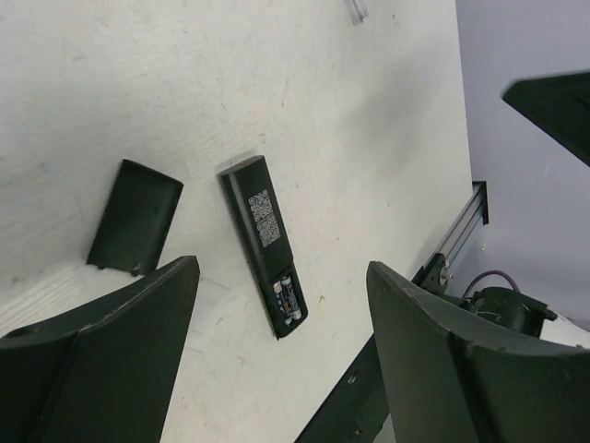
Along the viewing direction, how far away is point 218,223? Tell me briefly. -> I'd estimate 259 mm.
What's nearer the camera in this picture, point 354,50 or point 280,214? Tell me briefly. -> I'd say point 280,214.
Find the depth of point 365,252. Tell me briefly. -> Somewhere near 405 mm.
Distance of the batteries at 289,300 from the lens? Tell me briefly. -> About 305 mm from the camera.
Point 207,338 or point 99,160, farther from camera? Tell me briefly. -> Farther: point 207,338
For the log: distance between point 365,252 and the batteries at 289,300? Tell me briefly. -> They're about 134 mm apart.
